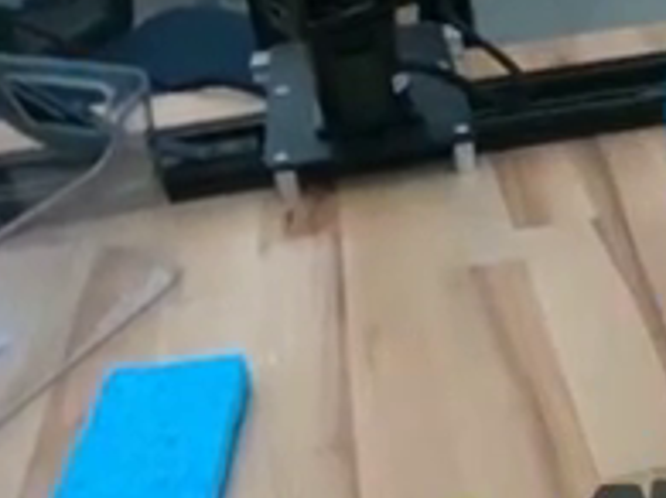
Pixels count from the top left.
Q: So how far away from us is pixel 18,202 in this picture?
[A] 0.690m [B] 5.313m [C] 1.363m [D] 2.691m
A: [A]
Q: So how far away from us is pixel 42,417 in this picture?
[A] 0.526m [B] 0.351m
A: [A]
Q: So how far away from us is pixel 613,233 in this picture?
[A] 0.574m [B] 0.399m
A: [A]
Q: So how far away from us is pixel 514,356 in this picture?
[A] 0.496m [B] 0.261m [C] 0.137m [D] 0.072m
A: [A]
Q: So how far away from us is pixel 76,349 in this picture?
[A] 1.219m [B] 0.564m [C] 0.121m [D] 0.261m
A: [B]
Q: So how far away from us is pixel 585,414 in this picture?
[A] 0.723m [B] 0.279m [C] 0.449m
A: [C]
